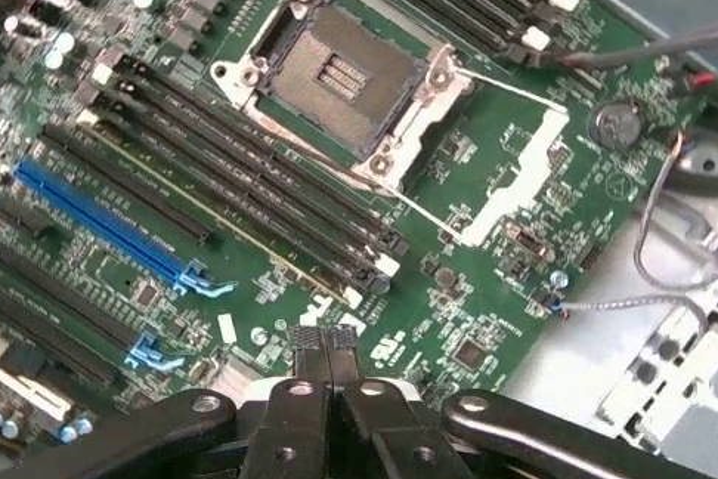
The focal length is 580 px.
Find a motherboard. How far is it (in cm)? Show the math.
Position in the image: (263, 116)
Edge pixels: (5, 21), (519, 363)
Size in the image = √((519 − 5)² + (363 − 21)²) = 617 px
True size ≈ 28.2 cm
Distance = focal length × true size ÷ size in the image = 580 × 28.2 ÷ 617 = 26.5 cm
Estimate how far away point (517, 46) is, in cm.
24.2
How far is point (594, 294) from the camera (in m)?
0.278
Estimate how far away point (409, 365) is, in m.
0.273
